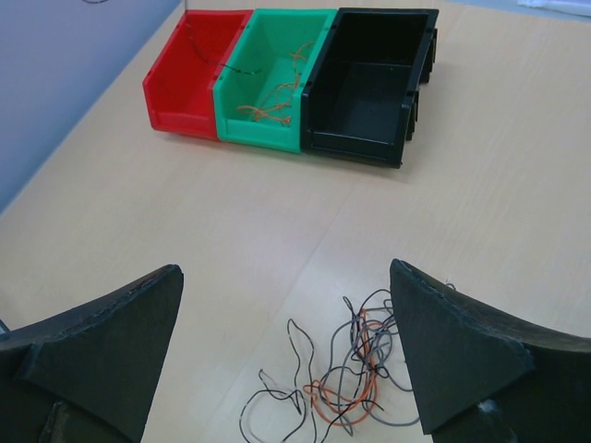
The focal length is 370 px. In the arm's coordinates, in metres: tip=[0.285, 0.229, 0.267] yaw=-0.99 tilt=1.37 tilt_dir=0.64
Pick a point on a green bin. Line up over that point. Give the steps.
Green bin: pixel (257, 91)
Where the gripper would land: (360, 355)
Error right in the picture ≈ -0.109 m
Error up in the picture ≈ 0.353 m
Picture right, in the arm's axes = (cos(yaw), sin(yaw)) = (cos(-0.99), sin(-0.99)) = (0.549, -0.836)
Picture up, in the arm's axes = (-sin(yaw), cos(yaw)) = (0.836, 0.549)
Move = error right × picture right + error up × picture up = -0.109 × (0.549, -0.836) + 0.353 × (0.836, 0.549) = (0.235, 0.285) m
Goal = tip + move = (0.285, 0.229) + (0.235, 0.285) = (0.520, 0.514) m
Length of the move = √(0.235² + 0.285²) = 0.369 m
Lined up to begin with (within 0.02 m)? 0.369 ≥ 0.02, so no
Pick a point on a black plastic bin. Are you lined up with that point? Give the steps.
Black plastic bin: pixel (360, 96)
Where the gripper would land: (360, 355)
Error right in the picture ≈ 0.030 m
Error up in the picture ≈ 0.314 m
Picture right, in the arm's axes = (cos(yaw), sin(yaw)) = (cos(-0.99), sin(-0.99)) = (0.549, -0.836)
Picture up, in the arm's axes = (-sin(yaw), cos(yaw)) = (0.836, 0.549)
Move = error right × picture right + error up × picture up = 0.030 × (0.549, -0.836) + 0.314 × (0.836, 0.549) = (0.279, 0.147) m
Goal = tip + move = (0.285, 0.229) + (0.279, 0.147) = (0.564, 0.376) m
Length of the move = √(0.279² + 0.147²) = 0.315 m
Lined up (within 0.02 m)? 0.315 ≥ 0.02, so no
